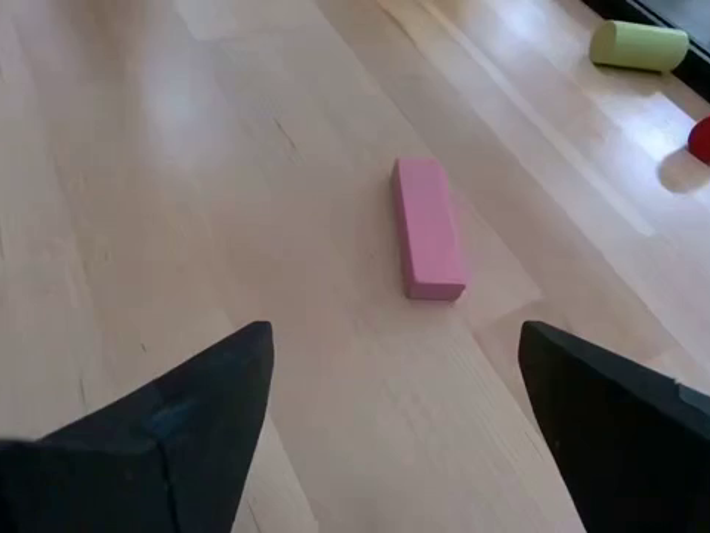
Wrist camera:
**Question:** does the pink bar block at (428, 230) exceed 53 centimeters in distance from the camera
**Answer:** No

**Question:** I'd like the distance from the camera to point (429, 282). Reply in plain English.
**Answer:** In camera coordinates, point (429, 282) has a depth of 20.8 centimeters.

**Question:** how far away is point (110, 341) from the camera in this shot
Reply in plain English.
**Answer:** The scene depth at point (110, 341) is 18.4 centimeters.

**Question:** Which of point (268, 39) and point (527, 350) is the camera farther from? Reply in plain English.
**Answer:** Between point (527, 350) and point (268, 39), the one that lies farther from the camera is point (268, 39).

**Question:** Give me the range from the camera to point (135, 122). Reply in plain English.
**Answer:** The z-distance from the camera to point (135, 122) is 25.1 centimeters.

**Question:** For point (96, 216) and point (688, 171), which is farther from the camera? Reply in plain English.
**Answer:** Of the pair point (96, 216) and point (688, 171), the one farther out is point (688, 171).

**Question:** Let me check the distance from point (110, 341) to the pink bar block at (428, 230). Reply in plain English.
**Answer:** The distance from point (110, 341) to the pink bar block at (428, 230) is 14.1 centimeters.

